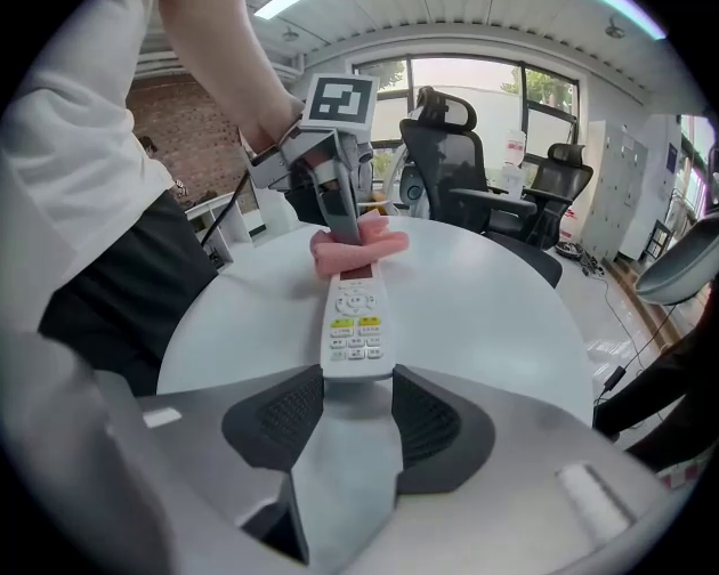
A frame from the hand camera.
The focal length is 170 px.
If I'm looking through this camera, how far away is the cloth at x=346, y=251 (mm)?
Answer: 175mm.
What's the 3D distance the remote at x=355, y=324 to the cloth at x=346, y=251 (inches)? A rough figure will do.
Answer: 3in.
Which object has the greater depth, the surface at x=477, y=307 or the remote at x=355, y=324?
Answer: The surface at x=477, y=307.
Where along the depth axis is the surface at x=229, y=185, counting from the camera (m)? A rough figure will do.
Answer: 1.91m.
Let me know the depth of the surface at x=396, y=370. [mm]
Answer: 99mm.
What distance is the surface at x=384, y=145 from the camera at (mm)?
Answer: 2339mm.
